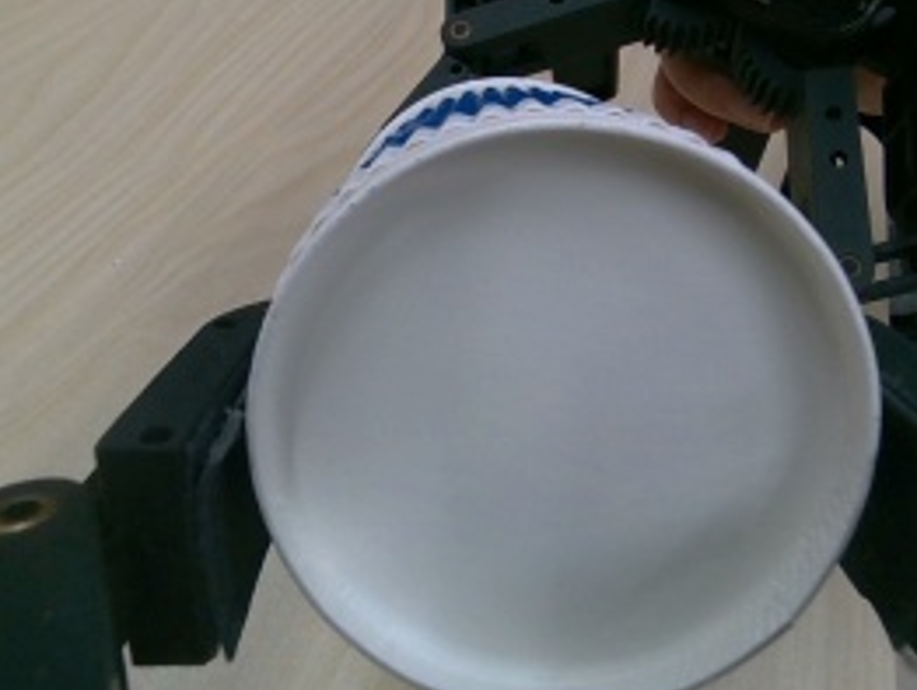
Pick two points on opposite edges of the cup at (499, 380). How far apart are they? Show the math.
True span ≈ 5.9 cm
Endpoints: (284, 273), (838, 550)
Apparent span = √((838 − 284)² + (550 − 273)²) = 619 px
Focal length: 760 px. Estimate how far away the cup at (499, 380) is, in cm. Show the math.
Distance = focal length × true span ÷ apparent span = 760 × 5.9 ÷ 619 = 7.2 cm
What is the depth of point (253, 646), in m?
0.193
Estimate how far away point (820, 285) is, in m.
0.070
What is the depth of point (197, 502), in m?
0.070
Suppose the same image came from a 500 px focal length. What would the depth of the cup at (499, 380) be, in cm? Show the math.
Distance = focal length × true span ÷ apparent span = 500 × 5.9 ÷ 619 = 4.8 cm
